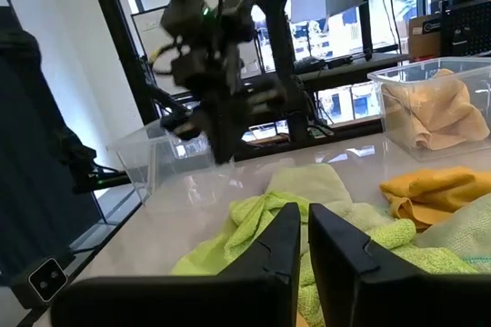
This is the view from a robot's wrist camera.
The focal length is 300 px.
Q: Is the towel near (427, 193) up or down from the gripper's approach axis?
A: down
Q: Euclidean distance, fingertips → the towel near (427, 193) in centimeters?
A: 31.0cm
